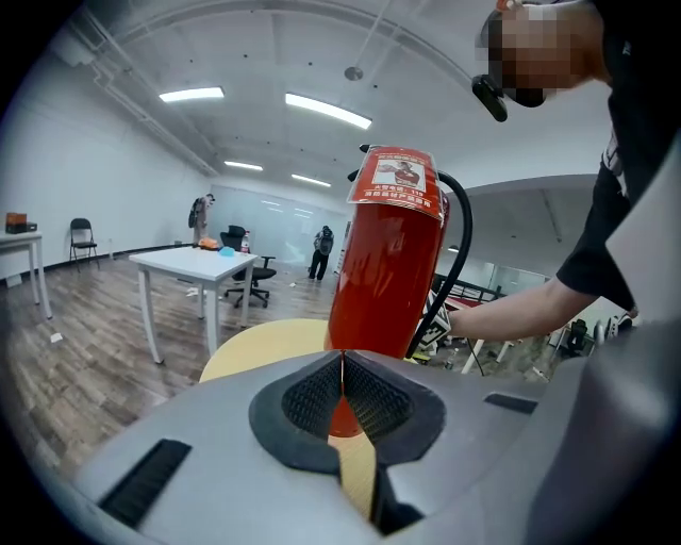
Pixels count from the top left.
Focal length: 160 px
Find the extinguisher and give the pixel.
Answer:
[388, 266]
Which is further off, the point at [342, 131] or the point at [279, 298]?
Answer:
point at [342, 131]
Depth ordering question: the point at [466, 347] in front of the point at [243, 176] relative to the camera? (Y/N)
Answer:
Y
